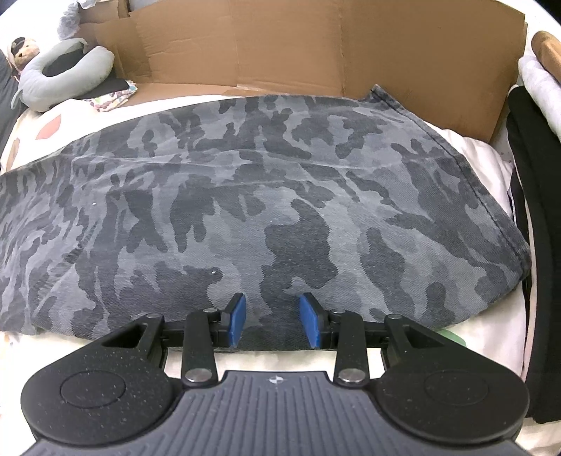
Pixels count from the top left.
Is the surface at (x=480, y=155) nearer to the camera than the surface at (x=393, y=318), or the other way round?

The surface at (x=393, y=318)

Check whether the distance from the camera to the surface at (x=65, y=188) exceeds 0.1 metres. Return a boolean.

True

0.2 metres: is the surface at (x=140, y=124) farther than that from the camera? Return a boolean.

True

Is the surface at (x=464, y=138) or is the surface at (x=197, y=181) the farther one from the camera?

The surface at (x=464, y=138)

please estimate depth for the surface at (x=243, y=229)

~0.188 metres

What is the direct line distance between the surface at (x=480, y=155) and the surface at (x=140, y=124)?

~0.452 metres

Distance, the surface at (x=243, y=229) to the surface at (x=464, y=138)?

~0.304 metres

